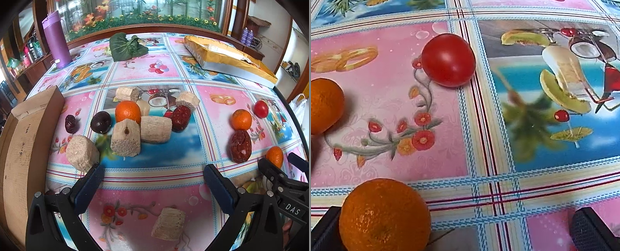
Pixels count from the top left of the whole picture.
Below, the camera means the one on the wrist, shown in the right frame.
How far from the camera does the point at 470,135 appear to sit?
0.138 metres

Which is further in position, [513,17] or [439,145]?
[513,17]

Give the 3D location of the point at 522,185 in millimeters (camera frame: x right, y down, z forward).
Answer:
(27, 28, 123)

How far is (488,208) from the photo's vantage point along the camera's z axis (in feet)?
0.381

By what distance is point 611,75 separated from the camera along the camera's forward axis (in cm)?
16.9

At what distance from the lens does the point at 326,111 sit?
12.1 cm

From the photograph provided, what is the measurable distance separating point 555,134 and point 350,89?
12.7cm

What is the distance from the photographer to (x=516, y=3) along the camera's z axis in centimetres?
21.7

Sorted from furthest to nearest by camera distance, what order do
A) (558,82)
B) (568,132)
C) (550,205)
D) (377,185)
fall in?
(558,82) > (568,132) > (550,205) > (377,185)

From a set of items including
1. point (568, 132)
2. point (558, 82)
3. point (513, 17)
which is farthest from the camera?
point (513, 17)

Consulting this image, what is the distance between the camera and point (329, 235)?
84 millimetres

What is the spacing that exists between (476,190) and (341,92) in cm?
8.7

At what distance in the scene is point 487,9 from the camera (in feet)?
0.686

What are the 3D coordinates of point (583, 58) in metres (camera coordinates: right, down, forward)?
(0.087, -0.050, 0.178)

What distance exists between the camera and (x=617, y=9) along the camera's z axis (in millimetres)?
230

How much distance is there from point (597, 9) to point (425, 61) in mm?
191

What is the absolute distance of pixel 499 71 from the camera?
16.6cm

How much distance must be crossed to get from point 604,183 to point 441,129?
9.2cm

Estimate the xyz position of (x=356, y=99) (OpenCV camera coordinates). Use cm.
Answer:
(-6.6, -1.6, 15.1)

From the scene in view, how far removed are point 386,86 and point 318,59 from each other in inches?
2.73

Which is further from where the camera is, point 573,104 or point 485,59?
point 485,59

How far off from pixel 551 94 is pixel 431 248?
0.365ft

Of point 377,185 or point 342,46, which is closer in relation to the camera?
point 377,185
